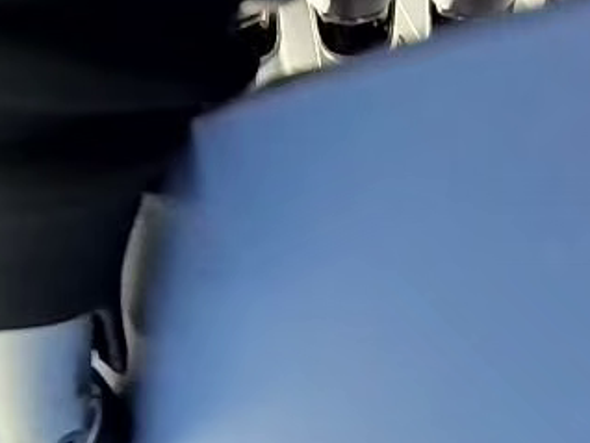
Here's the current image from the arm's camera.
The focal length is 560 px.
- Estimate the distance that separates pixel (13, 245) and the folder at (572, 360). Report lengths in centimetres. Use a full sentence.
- Measured in 3D, the distance from pixel (13, 245) to the folder at (572, 360) is 8.4 centimetres.
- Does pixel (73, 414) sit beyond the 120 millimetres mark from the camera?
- no
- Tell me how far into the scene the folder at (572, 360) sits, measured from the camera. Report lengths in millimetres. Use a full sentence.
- The range from the camera to the folder at (572, 360) is 87 millimetres.
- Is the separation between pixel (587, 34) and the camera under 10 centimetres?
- yes
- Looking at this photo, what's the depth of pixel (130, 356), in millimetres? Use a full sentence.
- The camera is separated from pixel (130, 356) by 133 millimetres.
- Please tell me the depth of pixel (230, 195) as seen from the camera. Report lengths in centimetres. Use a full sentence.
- Seen from the camera, pixel (230, 195) lies at a depth of 11.0 centimetres.
